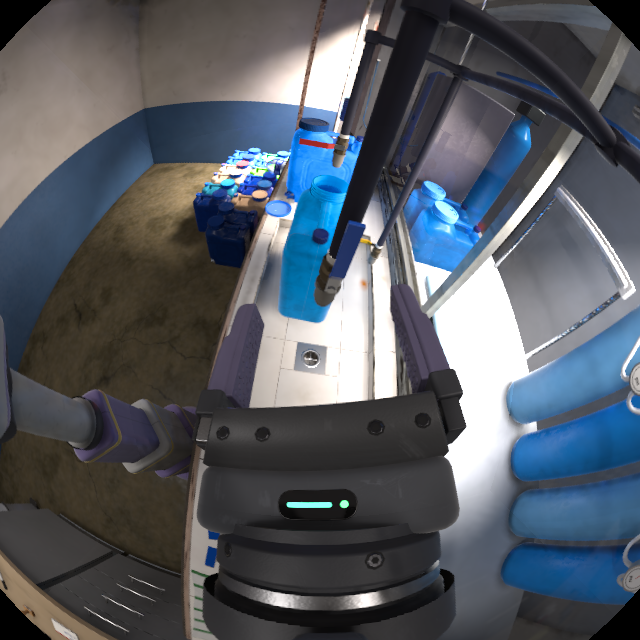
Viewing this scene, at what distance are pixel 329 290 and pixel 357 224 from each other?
105 mm

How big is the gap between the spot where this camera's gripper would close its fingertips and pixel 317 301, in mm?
219

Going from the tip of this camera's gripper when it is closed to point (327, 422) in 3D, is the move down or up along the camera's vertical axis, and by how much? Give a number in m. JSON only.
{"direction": "down", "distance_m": 0.036}

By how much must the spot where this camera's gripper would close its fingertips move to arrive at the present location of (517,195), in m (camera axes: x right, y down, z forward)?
(0.385, -0.237, 0.213)

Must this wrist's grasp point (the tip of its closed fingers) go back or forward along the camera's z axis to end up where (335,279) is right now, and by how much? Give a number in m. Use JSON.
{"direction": "forward", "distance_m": 0.149}

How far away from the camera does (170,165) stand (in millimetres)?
2586

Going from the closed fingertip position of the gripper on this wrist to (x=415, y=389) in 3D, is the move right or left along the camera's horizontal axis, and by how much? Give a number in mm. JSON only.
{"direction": "right", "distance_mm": 35}

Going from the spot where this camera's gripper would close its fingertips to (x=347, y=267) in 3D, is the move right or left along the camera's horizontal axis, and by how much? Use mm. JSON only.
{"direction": "right", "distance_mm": 25}

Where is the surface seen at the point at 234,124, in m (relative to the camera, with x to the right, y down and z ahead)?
(-1.013, -2.317, 2.233)

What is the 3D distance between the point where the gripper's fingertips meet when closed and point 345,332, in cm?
75.8

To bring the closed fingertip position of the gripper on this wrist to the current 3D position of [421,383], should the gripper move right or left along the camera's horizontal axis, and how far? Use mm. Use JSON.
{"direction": "right", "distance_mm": 34}

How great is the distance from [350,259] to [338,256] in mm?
12

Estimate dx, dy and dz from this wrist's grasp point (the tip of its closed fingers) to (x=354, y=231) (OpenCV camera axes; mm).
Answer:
(28, -68, 75)

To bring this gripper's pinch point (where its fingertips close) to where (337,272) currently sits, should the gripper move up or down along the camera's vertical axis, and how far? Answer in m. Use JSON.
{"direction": "up", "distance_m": 0.041}

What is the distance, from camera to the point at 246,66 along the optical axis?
5.247 ft

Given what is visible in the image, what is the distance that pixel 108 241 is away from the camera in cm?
181.6

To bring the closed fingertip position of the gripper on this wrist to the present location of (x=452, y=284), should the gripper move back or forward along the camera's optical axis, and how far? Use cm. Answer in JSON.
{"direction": "forward", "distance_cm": 44.2}

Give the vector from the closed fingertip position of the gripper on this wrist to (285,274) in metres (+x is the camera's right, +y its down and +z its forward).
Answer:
(-0.095, -0.116, 0.539)

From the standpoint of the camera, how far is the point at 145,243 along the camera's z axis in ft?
6.163
